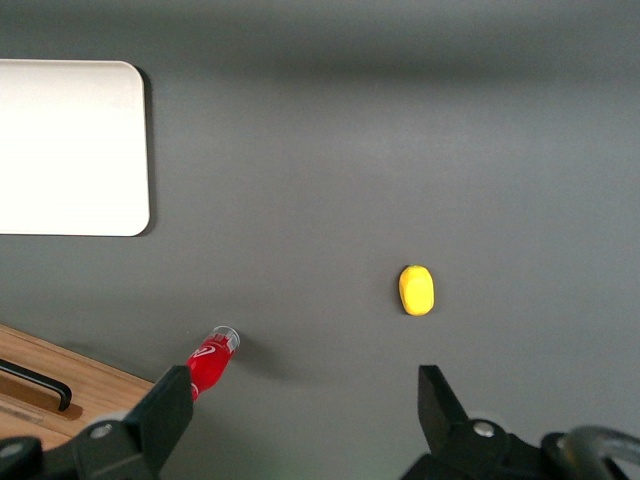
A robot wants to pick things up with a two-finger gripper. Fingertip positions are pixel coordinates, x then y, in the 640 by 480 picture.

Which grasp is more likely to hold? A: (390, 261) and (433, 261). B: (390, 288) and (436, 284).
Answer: B

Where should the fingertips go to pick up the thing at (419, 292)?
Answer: [[392, 289], [434, 286]]

